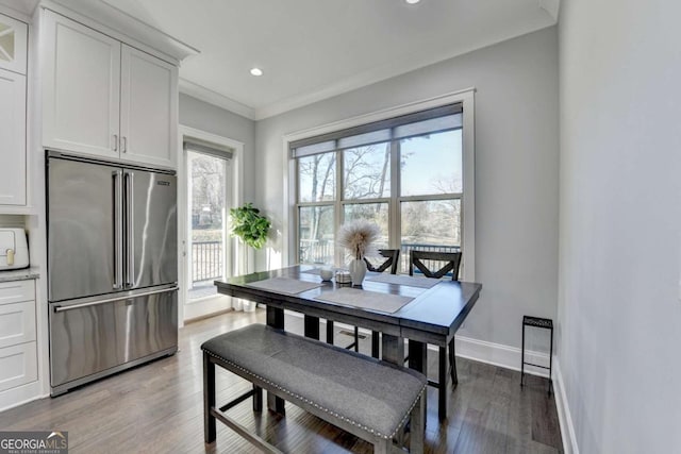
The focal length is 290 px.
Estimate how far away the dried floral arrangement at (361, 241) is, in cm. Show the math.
Opposite edges: (338, 233), (380, 233)
True span ≈ 29.6 cm
Apparent span = 380 − 338 = 42 px
Depth = focal length × true span ÷ apparent span = 290 × 29.6 ÷ 42 = 204.4 cm
